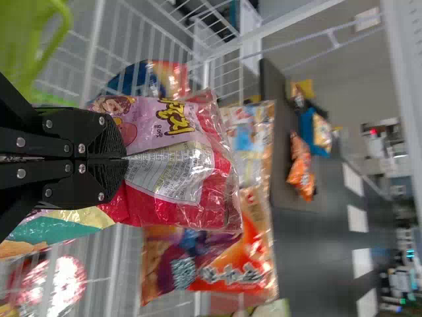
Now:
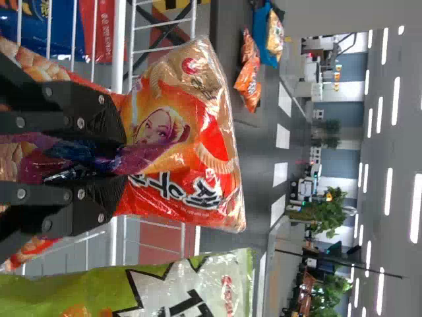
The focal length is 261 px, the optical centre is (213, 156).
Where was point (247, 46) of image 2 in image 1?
[295, 146]
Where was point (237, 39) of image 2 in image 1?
[286, 142]
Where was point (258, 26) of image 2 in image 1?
[304, 127]
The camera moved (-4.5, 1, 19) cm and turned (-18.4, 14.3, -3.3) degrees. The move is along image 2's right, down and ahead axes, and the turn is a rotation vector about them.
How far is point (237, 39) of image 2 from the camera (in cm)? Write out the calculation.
Same point in image 1: (286, 142)
Lens distortion: small
Corrected for the turn = (286, 142) rotated by (18.4, -14.3, 3.3) degrees = (224, 58)
Disparity in y = 58 - 39 = 19 px
Pixels from centre = 58 - 156 = -98 px
Depth = (focal length × move down - pixels from centre × move ahead) / disparity = (261 × 1 - (-98) × 19) / 19 = (261 - (-1862)) / 19 = 2123 / 19 = 111.7 cm
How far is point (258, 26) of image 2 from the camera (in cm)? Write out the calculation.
Same point in image 1: (304, 127)
Lens distortion: small
Corrected for the turn = (304, 127) rotated by (18.4, -14.3, 3.3) degrees = (244, 44)
Disparity in y = 44 - 26 = 18 px
Pixels from centre = 44 - 156 = -112 px
Depth = (focal length × move down - pixels from centre × move ahead) / disparity = (261 × 1 - (-112) × 19) / 18 = (261 - (-2128)) / 18 = 2389 / 18 = 132.7 cm
